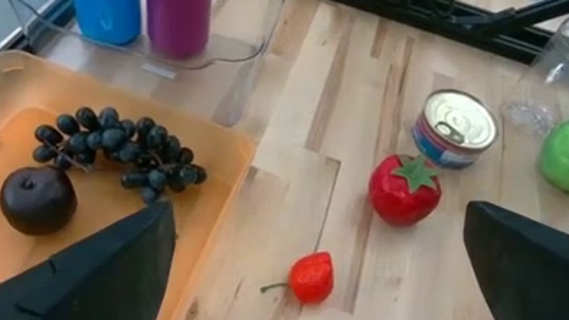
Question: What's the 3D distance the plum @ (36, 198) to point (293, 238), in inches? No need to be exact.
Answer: 9 inches

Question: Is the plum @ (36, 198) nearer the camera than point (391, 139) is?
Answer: yes

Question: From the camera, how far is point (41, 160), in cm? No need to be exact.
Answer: 42 centimeters

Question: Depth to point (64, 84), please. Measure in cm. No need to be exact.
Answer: 44 centimeters

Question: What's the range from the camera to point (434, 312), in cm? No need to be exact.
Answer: 42 centimeters

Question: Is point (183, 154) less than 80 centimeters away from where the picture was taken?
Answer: yes

